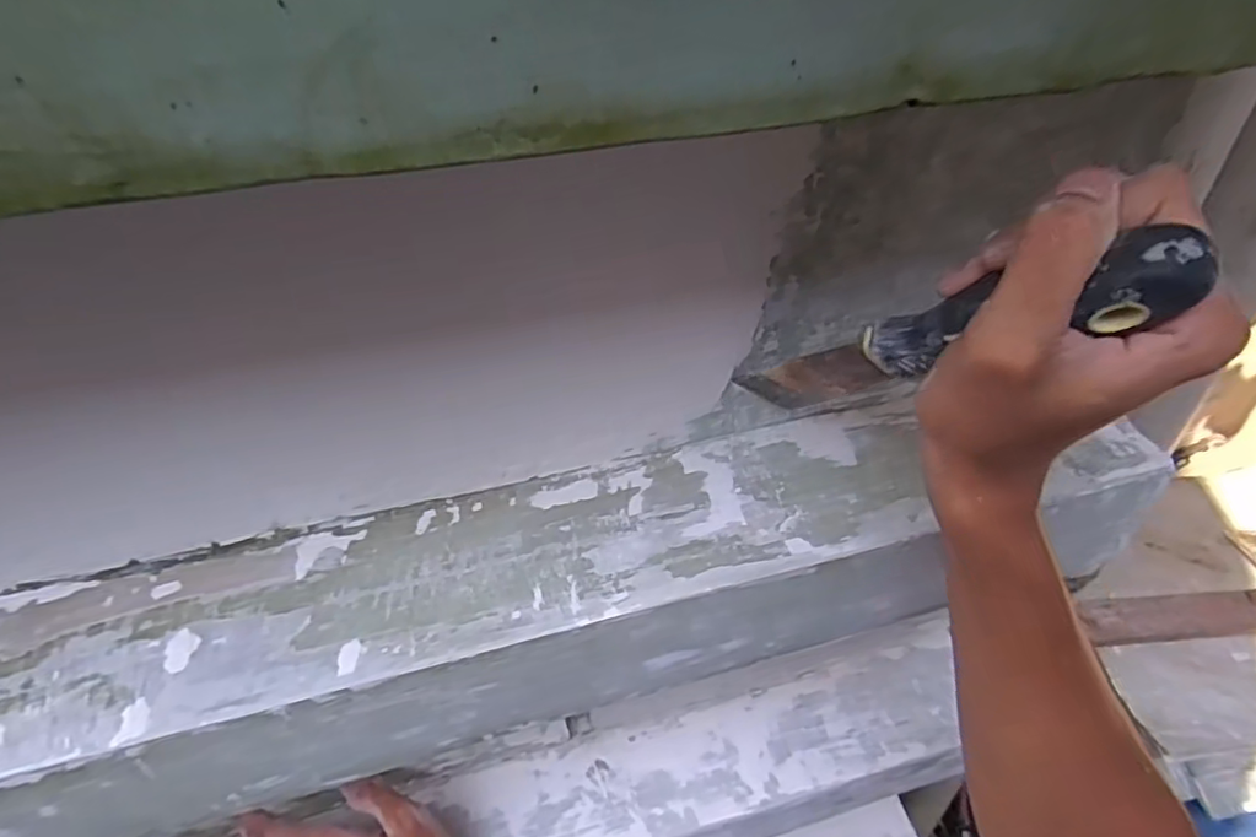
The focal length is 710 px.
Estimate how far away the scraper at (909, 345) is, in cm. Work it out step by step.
Edges: (751, 393), (1214, 250)
Actual size ≈ 17.8 cm
Size in the image = √((1214 − 751)² + (393 − 250)²) = 485 px
Depth = focal length × actual size ÷ size in the image = 710 × 17.8 ÷ 485 = 26.1 cm
